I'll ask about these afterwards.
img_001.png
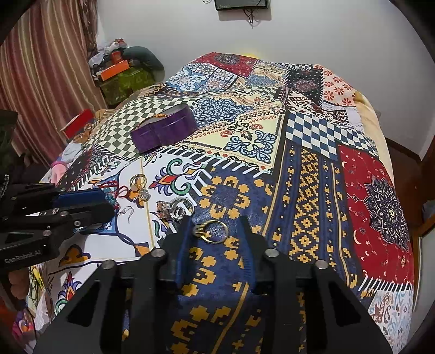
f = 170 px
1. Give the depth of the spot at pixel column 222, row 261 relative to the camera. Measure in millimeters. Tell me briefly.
I'd say 96 millimetres.
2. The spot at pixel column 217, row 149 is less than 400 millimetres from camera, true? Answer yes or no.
Yes.
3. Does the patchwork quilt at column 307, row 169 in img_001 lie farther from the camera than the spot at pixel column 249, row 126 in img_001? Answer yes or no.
No.
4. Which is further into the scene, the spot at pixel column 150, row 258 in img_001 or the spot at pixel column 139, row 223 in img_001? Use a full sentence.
The spot at pixel column 139, row 223 in img_001, it's more distant.
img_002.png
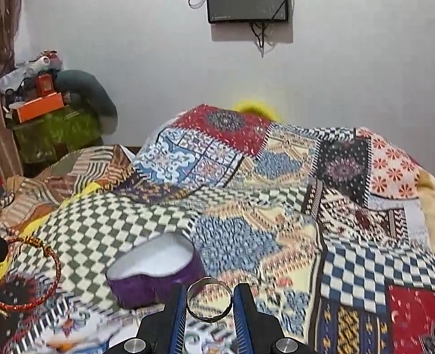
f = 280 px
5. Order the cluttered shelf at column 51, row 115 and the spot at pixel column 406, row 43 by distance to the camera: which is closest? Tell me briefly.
Should be the spot at pixel column 406, row 43.
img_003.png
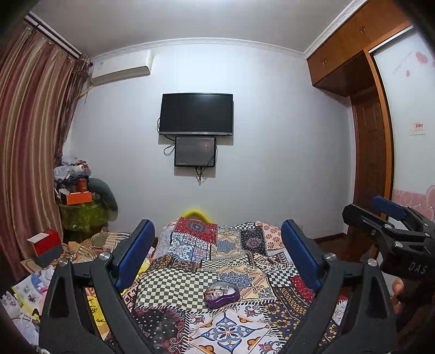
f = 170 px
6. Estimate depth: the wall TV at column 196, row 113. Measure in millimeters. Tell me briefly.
About 1548 millimetres.
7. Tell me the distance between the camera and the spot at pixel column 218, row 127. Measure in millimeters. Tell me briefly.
It's about 1569 millimetres away.
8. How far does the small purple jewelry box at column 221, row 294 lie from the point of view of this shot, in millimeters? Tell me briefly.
Maybe 390 millimetres.
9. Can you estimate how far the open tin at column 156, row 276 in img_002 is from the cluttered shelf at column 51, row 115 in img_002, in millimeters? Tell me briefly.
Close to 1513 millimetres.
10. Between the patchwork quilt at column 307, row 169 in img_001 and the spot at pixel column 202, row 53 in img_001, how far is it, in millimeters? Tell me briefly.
That's roughly 1524 millimetres.
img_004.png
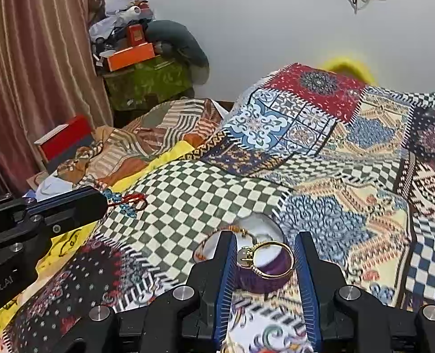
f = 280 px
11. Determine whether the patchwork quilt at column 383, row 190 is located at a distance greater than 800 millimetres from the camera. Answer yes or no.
No.
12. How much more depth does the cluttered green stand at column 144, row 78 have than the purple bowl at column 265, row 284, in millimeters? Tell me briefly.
About 1289 millimetres.
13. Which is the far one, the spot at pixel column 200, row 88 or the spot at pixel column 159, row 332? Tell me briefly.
Probably the spot at pixel column 200, row 88.
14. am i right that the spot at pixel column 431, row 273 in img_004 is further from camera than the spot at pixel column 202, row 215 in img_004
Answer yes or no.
No.
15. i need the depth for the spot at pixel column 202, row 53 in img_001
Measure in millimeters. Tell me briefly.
It's roughly 1188 millimetres from the lens.
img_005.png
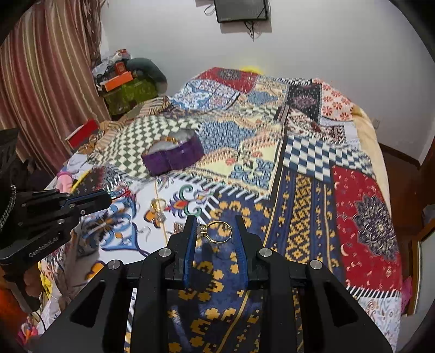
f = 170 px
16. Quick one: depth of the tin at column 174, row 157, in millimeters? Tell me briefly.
About 224 millimetres.
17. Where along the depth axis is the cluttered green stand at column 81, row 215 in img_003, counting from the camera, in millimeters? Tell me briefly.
Maybe 1143 millimetres.
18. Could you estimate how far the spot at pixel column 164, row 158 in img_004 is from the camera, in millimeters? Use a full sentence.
The spot at pixel column 164, row 158 in img_004 sits about 682 millimetres away.
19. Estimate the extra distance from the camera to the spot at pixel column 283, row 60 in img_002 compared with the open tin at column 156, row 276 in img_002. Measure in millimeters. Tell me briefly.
Close to 1074 millimetres.
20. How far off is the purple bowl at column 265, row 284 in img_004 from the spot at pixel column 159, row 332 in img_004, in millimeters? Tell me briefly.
~189 millimetres
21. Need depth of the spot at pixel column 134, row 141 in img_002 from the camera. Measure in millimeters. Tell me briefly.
Somewhere near 1803 millimetres.
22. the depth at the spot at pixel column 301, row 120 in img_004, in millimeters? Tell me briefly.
Roughly 592 millimetres.
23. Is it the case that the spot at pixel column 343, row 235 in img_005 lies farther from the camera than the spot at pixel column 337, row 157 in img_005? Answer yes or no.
No.
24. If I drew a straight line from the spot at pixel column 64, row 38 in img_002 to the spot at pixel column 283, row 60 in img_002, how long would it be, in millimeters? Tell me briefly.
That's roughly 1459 millimetres.
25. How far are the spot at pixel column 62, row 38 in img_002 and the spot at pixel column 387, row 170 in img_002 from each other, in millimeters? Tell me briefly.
That's roughly 2039 millimetres.
